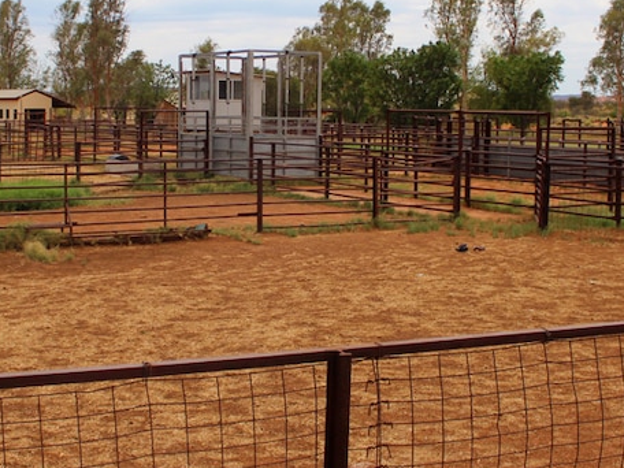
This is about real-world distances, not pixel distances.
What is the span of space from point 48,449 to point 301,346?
2608mm

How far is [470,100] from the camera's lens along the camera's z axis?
49.1 metres

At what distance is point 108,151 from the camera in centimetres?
3036

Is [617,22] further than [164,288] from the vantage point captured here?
Yes

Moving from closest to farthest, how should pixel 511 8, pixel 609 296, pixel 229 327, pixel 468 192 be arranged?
pixel 229 327 < pixel 609 296 < pixel 468 192 < pixel 511 8

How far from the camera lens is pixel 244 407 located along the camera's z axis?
5.70 metres

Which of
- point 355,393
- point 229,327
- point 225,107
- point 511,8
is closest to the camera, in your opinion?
point 355,393

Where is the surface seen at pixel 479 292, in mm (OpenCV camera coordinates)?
(1745, 601, 9537)

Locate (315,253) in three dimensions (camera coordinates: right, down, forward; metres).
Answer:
(0.04, 0.26, 11.87)

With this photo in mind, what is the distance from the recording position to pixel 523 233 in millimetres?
13756

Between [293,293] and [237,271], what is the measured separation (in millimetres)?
1390

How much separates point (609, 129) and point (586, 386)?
1491cm

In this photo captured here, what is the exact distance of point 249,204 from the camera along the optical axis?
15.2 m

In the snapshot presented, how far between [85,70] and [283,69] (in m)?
38.0

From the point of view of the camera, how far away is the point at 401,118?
121 feet

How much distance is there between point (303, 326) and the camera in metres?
7.90

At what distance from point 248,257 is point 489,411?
6136mm

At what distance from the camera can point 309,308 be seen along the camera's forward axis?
8621 millimetres

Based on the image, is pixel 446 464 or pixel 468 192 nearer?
pixel 446 464

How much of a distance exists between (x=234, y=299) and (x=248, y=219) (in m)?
6.33

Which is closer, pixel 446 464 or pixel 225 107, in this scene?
pixel 446 464

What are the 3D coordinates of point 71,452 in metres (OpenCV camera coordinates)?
(-1.32, 1.20, 4.92)

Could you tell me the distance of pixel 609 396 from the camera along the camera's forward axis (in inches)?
235
